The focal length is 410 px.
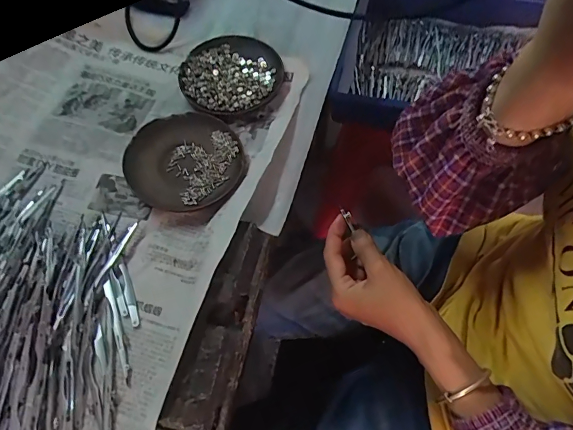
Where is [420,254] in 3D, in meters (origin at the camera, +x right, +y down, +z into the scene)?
(0.147, 0.043, 0.446)

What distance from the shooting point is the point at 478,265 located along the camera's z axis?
42.2 cm

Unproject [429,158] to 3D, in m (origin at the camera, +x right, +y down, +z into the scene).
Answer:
(0.111, -0.044, 0.317)

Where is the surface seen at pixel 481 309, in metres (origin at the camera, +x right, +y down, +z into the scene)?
(0.189, 0.092, 0.395)

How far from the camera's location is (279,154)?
1.389 ft

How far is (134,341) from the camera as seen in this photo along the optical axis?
1.133 feet

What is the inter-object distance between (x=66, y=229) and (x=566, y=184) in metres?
0.42

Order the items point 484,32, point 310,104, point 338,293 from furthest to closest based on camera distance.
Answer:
1. point 484,32
2. point 310,104
3. point 338,293

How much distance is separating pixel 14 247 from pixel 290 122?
0.933 ft

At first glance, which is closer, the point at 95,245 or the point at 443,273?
the point at 95,245

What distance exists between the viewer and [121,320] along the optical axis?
35.0 centimetres

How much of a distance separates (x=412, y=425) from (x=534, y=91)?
1.080ft

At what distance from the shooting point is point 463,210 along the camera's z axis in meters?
0.32

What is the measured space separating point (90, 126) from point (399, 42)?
54.6 cm

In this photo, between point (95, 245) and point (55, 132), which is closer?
point (95, 245)

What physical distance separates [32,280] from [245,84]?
28.8cm

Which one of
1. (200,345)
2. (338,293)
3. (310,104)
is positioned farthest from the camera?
(310,104)

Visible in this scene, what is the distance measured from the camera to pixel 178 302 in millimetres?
356

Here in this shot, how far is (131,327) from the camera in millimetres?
350

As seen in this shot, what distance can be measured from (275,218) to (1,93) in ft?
1.06

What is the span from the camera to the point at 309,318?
45.8 centimetres

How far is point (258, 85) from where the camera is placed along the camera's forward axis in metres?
0.46

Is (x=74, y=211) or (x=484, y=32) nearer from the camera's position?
(x=74, y=211)
